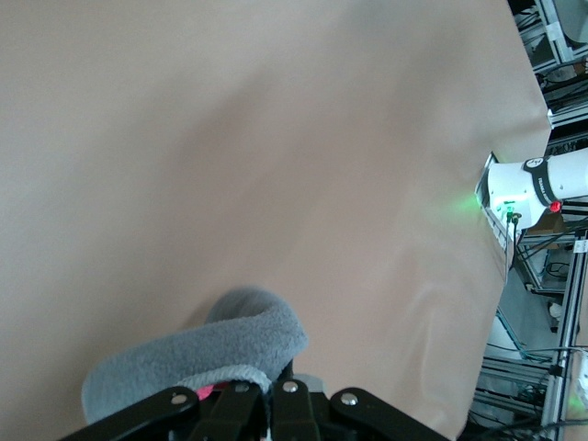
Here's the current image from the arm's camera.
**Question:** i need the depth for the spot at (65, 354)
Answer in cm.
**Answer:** 35.1 centimetres

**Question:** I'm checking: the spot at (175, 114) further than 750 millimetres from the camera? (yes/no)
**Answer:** no

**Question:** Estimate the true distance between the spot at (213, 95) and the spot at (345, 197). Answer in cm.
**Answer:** 27.5 centimetres

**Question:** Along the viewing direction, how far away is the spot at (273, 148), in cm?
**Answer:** 53.9 centimetres

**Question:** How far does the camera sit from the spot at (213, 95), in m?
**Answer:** 0.486 metres

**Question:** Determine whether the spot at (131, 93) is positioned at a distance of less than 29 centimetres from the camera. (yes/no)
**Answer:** no

